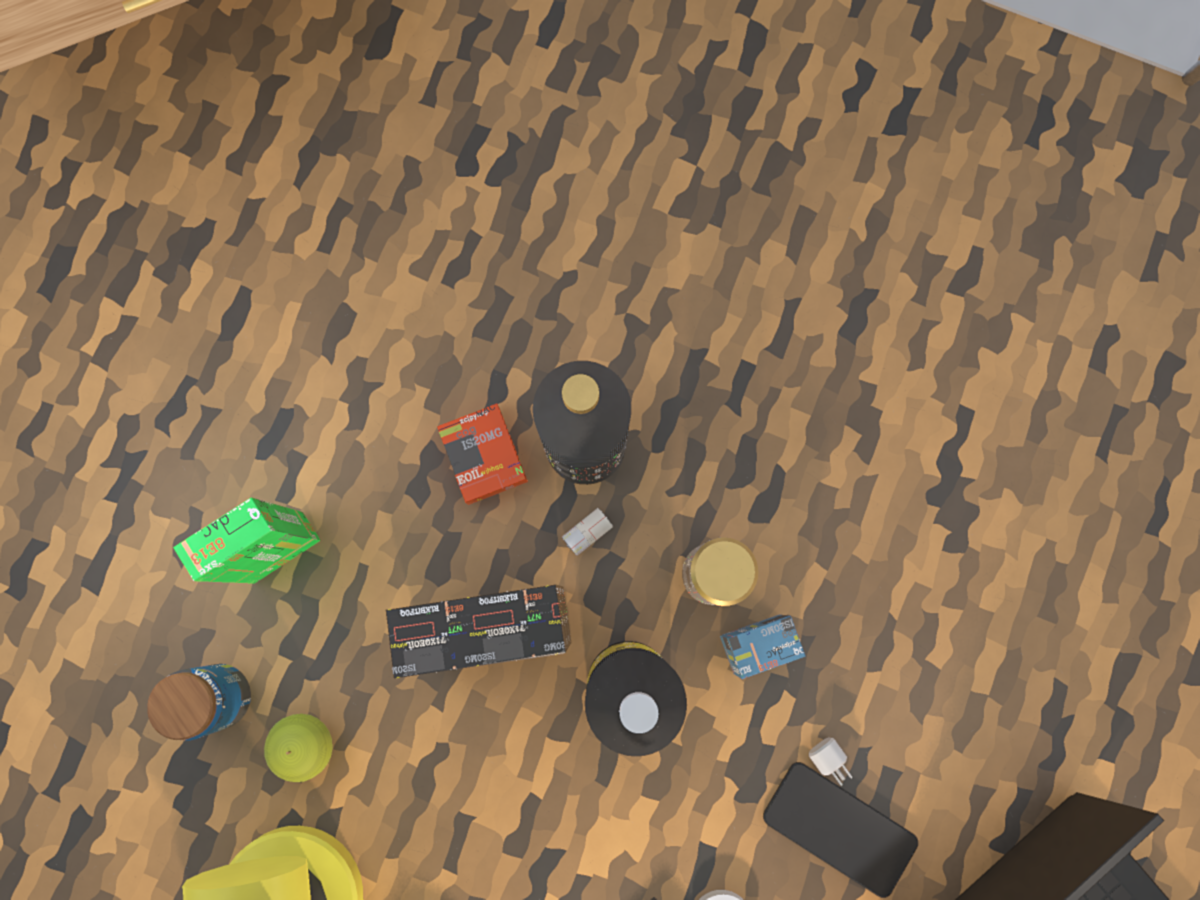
Give me the range from the camera to the jar located at (198,701).
A. 48.1 centimetres
B. 104.9 centimetres
C. 22.1 centimetres

B. 104.9 centimetres

How far is the box located at (246,543) from me, looking through this camera?
A. 100.6 centimetres
B. 54.1 centimetres

A. 100.6 centimetres

Let me know the depth of the spot at (357,891).
A. 54.7 centimetres
B. 110.9 centimetres
C. 26.9 centimetres
D. 13.3 centimetres

B. 110.9 centimetres

Of the two, the spot at (317,885) and the bottle located at (583,420), which is closest to the camera?
A. the bottle located at (583,420)
B. the spot at (317,885)

A. the bottle located at (583,420)

I'd like to know which is nearer the camera: the spot at (267,533) or the spot at (287,232).
A. the spot at (287,232)
B. the spot at (267,533)

B. the spot at (267,533)

Need depth of the spot at (1025,881) from the camera.
A. 68.6 centimetres
B. 103.5 centimetres

B. 103.5 centimetres

Please tell me the depth of the spot at (1119,884) as seen from the camera.
A. 227.1 centimetres
B. 112.5 centimetres

B. 112.5 centimetres

Let me know whether the spot at (1098,189) is farther from the camera than 300 centimetres.
A. Yes
B. No

B. No

